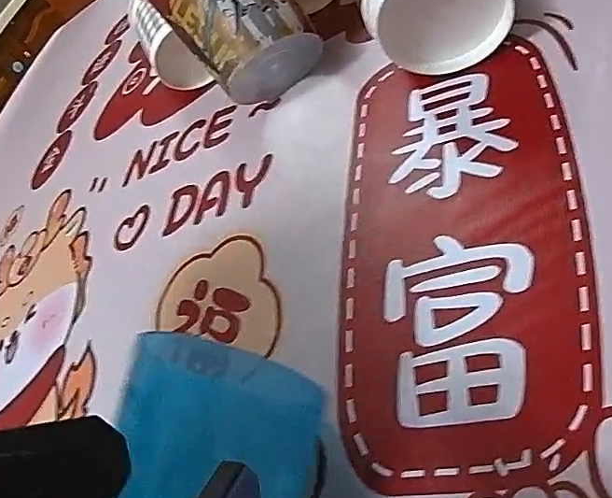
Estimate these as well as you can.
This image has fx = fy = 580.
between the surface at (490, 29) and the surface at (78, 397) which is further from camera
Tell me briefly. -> The more distant is the surface at (78, 397).
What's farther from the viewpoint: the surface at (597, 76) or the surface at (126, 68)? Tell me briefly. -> Looks like the surface at (126, 68).
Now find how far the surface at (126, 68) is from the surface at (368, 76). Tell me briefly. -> Straight line: 0.308 metres.
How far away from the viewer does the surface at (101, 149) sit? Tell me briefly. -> About 0.431 metres from the camera.
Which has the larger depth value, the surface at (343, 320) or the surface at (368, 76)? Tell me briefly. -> The surface at (368, 76) is farther.
